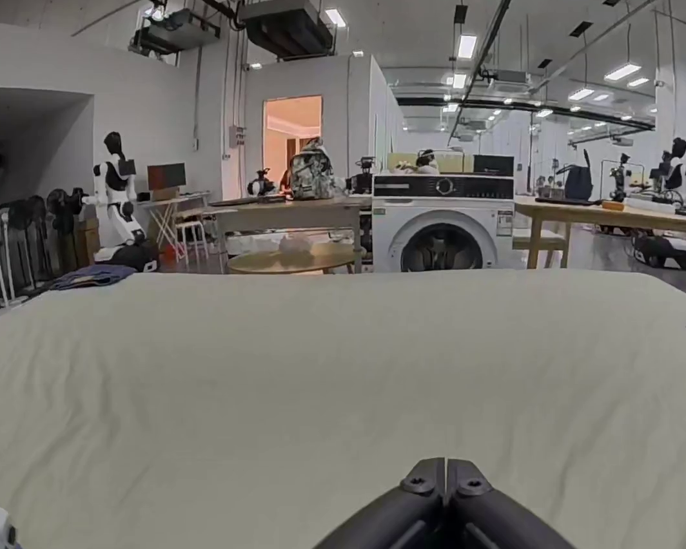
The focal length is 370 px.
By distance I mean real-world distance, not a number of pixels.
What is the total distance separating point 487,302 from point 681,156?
13.742 feet

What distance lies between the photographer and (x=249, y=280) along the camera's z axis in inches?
41.70

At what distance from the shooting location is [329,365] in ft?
1.779

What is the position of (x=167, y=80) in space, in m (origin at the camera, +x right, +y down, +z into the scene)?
(-3.170, -3.236, 5.424)

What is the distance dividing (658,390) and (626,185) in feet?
22.132

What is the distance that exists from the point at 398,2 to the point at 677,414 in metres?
9.331

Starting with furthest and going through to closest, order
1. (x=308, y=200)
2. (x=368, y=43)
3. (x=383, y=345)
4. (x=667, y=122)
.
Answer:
1. (x=368, y=43)
2. (x=667, y=122)
3. (x=308, y=200)
4. (x=383, y=345)

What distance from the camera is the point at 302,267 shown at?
178.3 cm

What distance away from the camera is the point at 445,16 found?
24.226 feet

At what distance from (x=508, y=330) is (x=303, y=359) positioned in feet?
1.162

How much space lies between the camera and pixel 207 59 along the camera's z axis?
569.5cm

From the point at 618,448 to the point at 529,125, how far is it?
8589 millimetres

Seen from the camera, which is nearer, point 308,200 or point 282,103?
point 308,200

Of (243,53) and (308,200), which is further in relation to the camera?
(243,53)

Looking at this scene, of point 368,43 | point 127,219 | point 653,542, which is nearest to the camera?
point 653,542

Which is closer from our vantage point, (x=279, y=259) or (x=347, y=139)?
(x=279, y=259)

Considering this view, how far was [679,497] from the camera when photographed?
0.187m

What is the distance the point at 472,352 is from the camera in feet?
1.743

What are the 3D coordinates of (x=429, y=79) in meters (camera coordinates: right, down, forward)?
(1.857, -4.825, 8.067)

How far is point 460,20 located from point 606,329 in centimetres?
935.7

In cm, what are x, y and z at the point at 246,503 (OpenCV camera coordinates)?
(-10.3, 20.8, 29.9)

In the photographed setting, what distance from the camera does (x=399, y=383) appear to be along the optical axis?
47.5 cm

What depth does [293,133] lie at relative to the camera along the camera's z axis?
7004 mm
